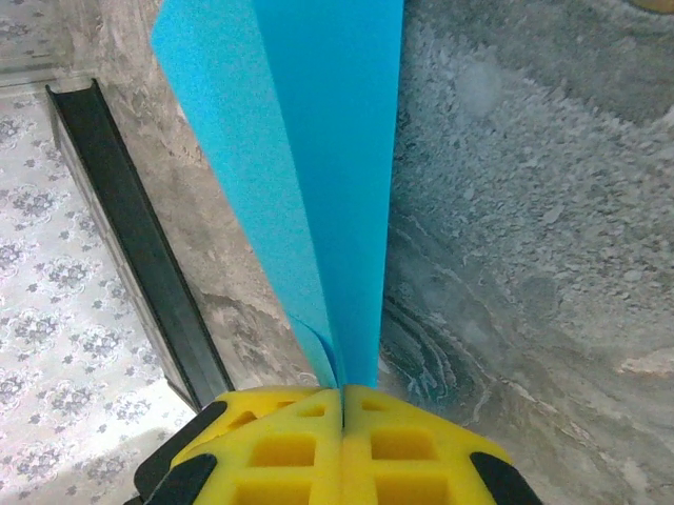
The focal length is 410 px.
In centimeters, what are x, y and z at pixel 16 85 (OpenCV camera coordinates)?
(-46.8, -24.3, 59.2)

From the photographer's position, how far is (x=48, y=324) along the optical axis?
1.901 ft

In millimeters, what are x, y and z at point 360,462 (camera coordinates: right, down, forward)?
(3, 32, 62)

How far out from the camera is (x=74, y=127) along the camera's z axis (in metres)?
0.389

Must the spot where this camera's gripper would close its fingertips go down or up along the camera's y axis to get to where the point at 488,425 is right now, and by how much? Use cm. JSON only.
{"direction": "down", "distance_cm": 2.5}

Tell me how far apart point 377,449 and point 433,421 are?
11 mm

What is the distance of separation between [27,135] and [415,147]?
0.688 m

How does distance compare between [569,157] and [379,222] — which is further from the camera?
[379,222]

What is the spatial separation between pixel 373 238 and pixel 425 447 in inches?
2.35

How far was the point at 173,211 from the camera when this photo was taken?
1.188ft

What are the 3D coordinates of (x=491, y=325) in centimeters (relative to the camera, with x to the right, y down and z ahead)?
(4.6, 2.2, 12.4)

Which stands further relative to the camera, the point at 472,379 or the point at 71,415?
the point at 71,415

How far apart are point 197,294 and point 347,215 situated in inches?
13.25

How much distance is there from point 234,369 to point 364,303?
33.3 cm

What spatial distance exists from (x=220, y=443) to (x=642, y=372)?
93 millimetres

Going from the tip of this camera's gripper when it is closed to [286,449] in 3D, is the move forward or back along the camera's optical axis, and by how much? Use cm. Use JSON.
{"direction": "back", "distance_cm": 2.1}

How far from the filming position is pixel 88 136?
0.393 meters

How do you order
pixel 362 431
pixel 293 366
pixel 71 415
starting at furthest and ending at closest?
pixel 71 415
pixel 293 366
pixel 362 431

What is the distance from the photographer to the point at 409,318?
0.155 m

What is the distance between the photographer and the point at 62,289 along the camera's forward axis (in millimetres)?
595

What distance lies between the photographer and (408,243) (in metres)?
0.139

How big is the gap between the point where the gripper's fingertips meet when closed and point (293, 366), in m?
0.189

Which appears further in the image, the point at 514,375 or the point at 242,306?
the point at 242,306

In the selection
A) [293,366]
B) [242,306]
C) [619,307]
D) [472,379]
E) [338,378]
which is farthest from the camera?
[242,306]

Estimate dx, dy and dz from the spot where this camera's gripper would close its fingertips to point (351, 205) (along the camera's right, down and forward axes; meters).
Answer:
(0.002, -0.048, 0.017)

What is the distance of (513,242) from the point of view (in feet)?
0.351

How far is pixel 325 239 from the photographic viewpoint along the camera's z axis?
0.353ft
